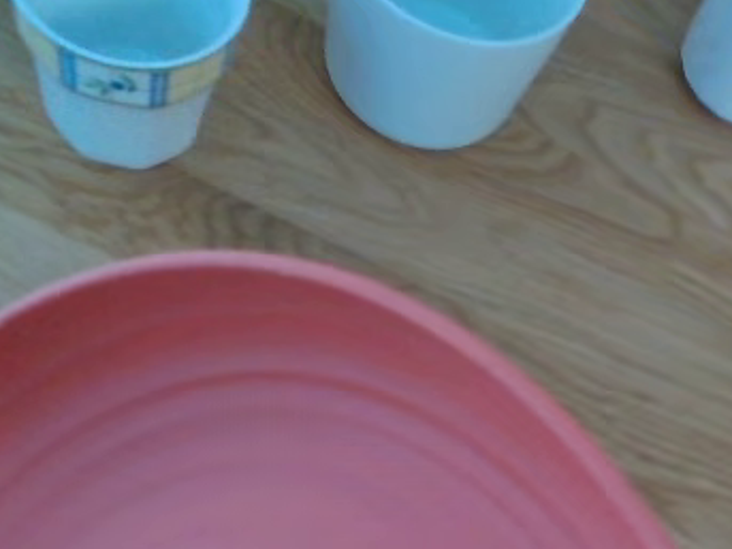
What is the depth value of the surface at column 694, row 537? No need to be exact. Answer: roughly 508 mm
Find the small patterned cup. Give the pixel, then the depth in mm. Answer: column 129, row 16, 532 mm
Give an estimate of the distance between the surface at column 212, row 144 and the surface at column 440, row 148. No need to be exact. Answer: roughly 99 mm
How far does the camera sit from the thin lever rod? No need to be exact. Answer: I'd need a view that shows the thin lever rod, and this one doesn't.
